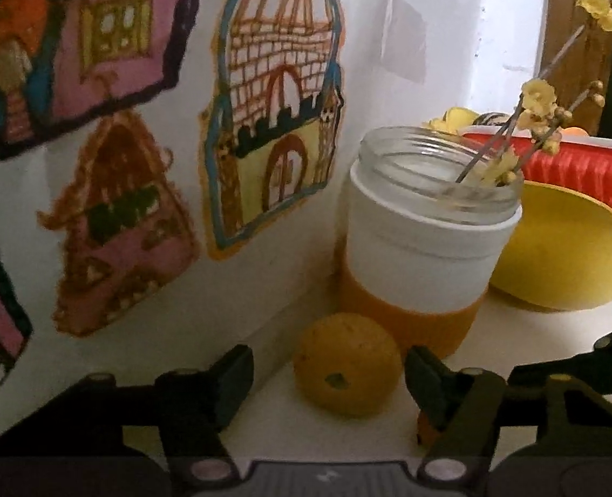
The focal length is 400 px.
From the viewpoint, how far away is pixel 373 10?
0.163 metres

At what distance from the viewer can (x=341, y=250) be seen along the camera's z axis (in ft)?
0.705

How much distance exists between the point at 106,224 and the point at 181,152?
0.087 feet

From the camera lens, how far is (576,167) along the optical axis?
208 mm

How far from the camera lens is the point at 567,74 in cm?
30.6

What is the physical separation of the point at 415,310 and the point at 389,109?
114 mm

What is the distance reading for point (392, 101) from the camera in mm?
214

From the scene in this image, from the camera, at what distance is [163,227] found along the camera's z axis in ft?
0.318

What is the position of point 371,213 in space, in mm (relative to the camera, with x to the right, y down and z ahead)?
(26, -14, 159)

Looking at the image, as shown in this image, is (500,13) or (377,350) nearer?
(377,350)

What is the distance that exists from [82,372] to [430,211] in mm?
132

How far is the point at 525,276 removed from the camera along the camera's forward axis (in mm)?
219

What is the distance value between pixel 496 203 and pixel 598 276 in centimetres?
11.1

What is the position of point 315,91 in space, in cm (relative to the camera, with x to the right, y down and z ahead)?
(0.3, -6.0, 14.4)

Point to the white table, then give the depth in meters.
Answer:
[530, 341], 0.220 meters

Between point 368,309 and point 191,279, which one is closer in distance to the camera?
point 191,279

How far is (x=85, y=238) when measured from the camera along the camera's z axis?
0.250ft

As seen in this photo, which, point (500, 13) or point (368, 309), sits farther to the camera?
point (500, 13)

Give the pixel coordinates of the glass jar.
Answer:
[425, 238]
